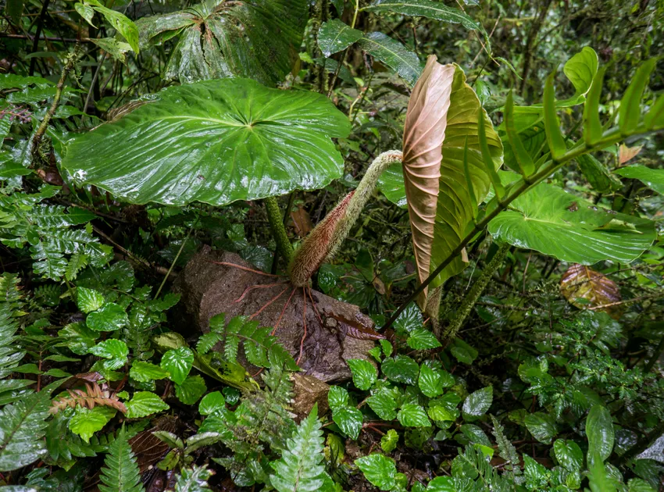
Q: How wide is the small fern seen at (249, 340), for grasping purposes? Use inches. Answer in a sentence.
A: The estimated width of the small fern seen at (249, 340) is 3 inches.
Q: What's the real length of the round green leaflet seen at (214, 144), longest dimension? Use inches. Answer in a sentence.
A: In real life, the round green leaflet seen at (214, 144) is about 17 inches long.
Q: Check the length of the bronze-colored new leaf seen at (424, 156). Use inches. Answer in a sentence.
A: Measured end to end, the bronze-colored new leaf seen at (424, 156) is approximately 13 inches.
